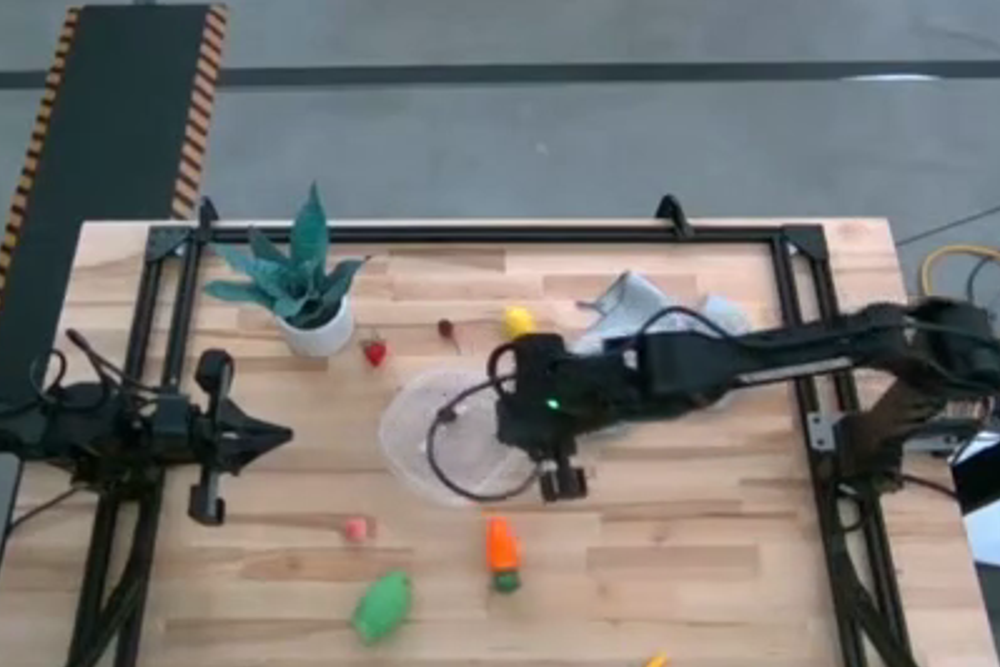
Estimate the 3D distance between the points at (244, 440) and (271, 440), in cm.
2.9
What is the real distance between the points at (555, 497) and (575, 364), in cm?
18.1
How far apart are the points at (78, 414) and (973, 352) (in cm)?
81.4
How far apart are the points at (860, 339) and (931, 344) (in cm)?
8.6
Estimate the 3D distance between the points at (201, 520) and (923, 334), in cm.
71.1
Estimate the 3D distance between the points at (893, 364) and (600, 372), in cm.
24.4
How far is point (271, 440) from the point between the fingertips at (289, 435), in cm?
2.0
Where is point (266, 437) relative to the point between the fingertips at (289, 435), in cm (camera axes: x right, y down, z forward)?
-2.2, 0.2, -0.9
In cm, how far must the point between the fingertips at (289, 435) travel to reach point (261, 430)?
2.9
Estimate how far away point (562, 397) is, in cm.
73.5
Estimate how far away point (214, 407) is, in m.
0.875
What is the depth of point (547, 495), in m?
0.839
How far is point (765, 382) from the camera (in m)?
0.709
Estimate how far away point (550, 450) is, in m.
0.857
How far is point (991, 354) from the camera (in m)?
0.667
